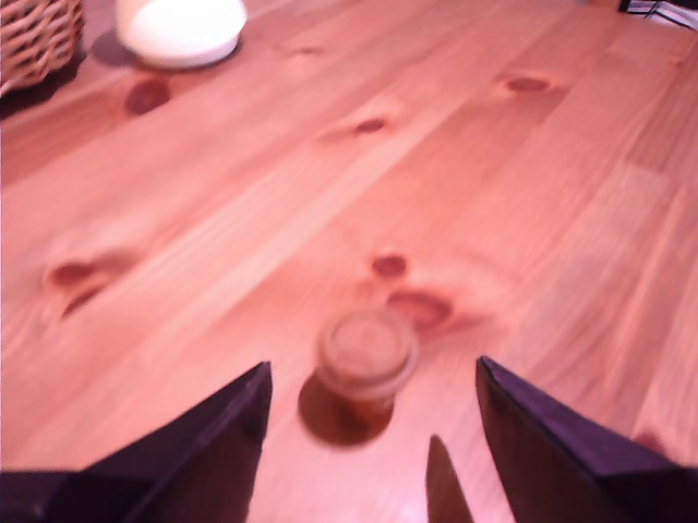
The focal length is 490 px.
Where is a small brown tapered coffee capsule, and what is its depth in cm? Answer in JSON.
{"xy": [366, 348], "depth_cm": 14.5}
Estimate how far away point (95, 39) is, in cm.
35.9
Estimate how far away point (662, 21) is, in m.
0.40
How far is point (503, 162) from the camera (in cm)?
26.1
